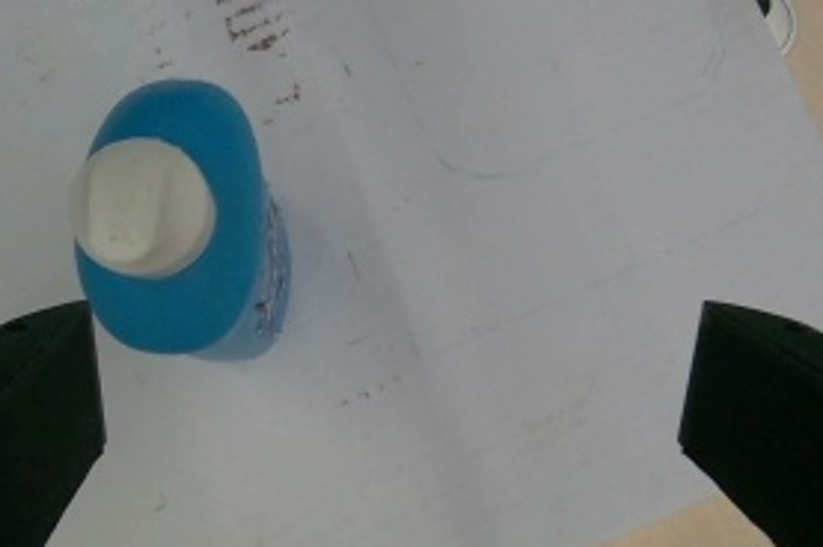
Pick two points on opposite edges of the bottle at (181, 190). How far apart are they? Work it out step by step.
Actual size ~ 7.9 cm
Edge pixels: (181, 81), (181, 352)
Size in pixels = 352 - 81 = 271 px
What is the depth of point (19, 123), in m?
0.345
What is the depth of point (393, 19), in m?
0.353
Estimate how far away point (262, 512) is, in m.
0.328
